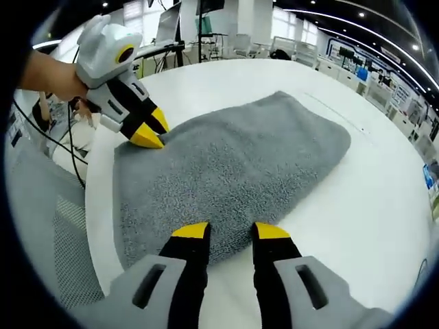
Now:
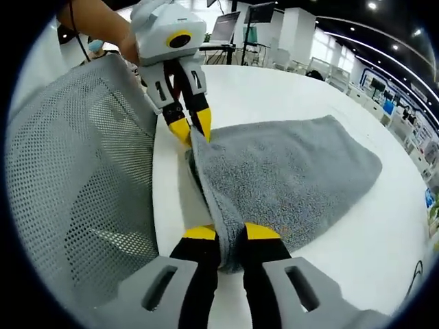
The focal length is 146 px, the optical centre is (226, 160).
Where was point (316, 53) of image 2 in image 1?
[277, 31]
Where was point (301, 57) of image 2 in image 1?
[262, 39]
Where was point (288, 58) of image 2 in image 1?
[249, 42]
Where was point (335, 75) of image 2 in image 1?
[300, 50]
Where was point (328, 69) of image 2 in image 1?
[293, 45]
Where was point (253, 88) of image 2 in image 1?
[200, 98]
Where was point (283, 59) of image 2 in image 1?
[244, 44]
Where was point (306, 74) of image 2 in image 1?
[270, 55]
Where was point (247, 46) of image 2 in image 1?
[203, 39]
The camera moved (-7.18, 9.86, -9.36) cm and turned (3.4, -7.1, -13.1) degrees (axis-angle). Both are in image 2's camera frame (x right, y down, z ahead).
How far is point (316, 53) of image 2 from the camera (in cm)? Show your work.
Same point in image 1: (277, 31)
Lens distortion: too large to triangulate
Depth ≈ 349.9 cm
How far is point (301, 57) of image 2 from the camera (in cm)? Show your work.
Same point in image 1: (262, 39)
Lens distortion: too large to triangulate
Depth ≈ 319.4 cm
